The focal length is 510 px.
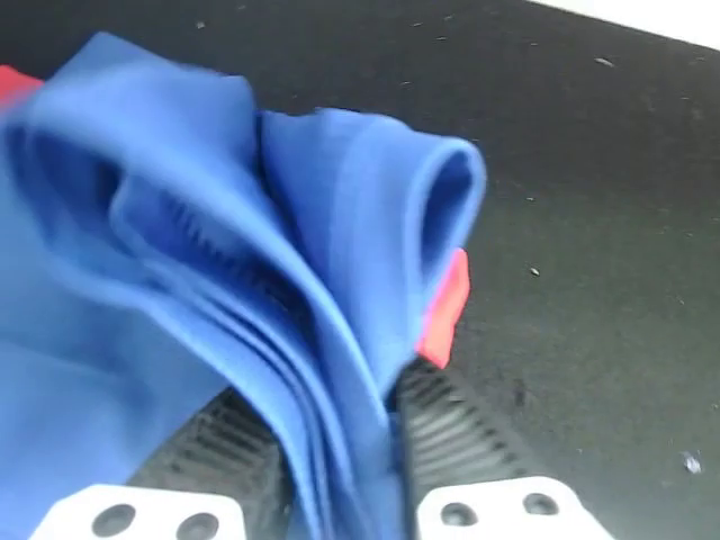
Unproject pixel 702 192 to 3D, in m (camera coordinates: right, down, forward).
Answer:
(0.187, -0.038, 0.275)

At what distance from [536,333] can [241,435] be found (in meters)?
0.17

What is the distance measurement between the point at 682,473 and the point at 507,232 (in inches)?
5.41

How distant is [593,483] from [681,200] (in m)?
0.15

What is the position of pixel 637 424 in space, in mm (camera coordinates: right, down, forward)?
(130, 74, 236)

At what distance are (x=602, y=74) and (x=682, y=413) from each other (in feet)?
0.58

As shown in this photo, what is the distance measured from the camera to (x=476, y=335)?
0.737ft

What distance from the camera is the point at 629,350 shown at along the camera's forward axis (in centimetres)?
24.3

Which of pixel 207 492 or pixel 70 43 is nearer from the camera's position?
pixel 207 492

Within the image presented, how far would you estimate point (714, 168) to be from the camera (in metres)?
0.28

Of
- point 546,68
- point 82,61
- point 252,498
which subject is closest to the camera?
point 252,498

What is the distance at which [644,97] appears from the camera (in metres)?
0.28

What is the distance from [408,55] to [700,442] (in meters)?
0.23

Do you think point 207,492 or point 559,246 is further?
point 559,246

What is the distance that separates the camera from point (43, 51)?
0.20 meters

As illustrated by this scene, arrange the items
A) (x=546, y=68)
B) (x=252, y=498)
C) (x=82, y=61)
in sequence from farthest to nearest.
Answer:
(x=546, y=68) → (x=82, y=61) → (x=252, y=498)

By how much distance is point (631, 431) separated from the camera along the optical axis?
234mm

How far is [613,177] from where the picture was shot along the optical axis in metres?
0.26

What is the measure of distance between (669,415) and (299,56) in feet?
0.79

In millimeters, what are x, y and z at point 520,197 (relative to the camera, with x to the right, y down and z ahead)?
(80, -32, 245)

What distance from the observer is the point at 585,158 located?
0.26 m

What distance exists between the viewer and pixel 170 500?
75 millimetres

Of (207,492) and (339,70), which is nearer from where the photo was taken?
(207,492)
